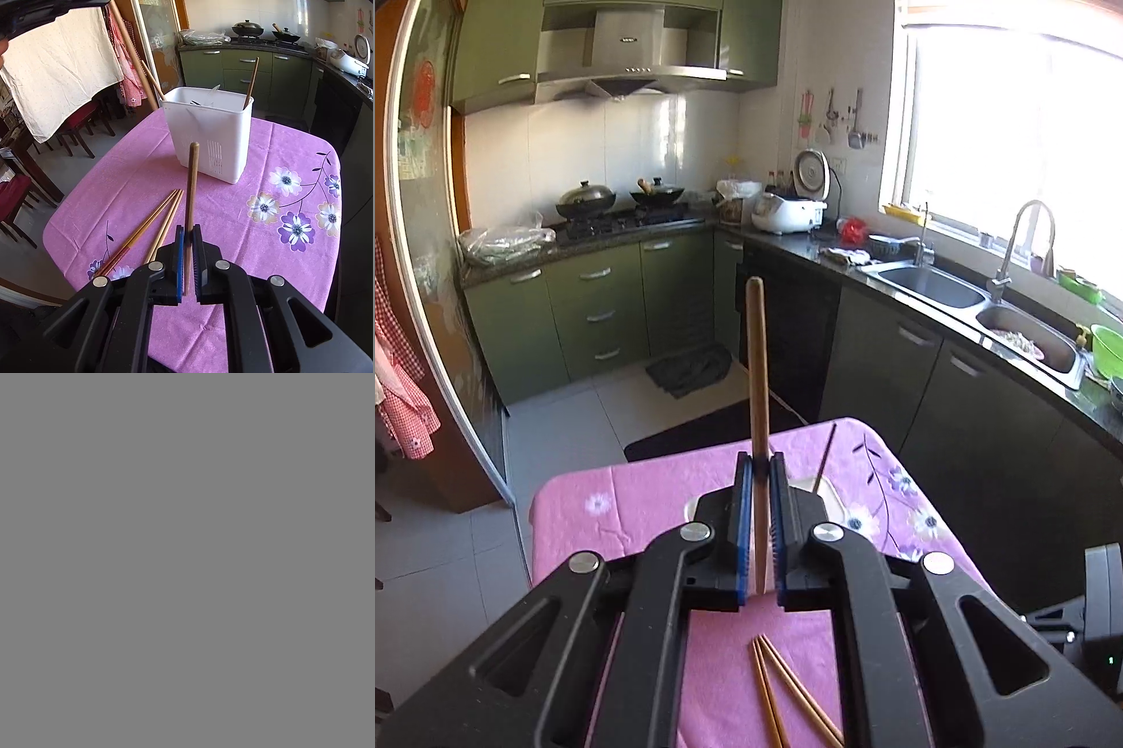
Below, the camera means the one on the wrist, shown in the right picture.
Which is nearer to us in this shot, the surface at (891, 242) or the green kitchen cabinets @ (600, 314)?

the surface at (891, 242)

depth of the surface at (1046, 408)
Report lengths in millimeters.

626 millimeters

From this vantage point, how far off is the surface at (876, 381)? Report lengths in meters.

1.124 meters

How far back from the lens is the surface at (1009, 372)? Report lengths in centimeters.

70.4 centimeters

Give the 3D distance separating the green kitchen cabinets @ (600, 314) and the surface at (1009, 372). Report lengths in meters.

1.668 meters

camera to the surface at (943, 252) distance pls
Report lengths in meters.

1.278 meters

